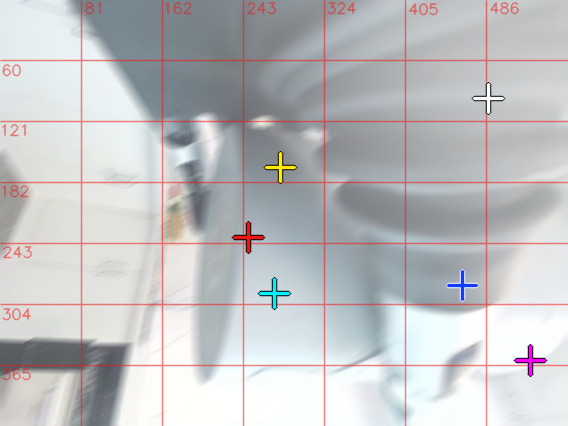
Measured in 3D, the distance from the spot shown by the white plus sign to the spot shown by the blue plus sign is 3.6 centimetres.
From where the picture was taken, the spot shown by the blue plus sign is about 5.7 centimetres away.
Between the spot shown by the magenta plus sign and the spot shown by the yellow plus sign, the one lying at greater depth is the spot shown by the magenta plus sign.
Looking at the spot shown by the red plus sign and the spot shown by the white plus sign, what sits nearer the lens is the spot shown by the white plus sign.
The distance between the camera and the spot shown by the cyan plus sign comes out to 6.8 centimetres.
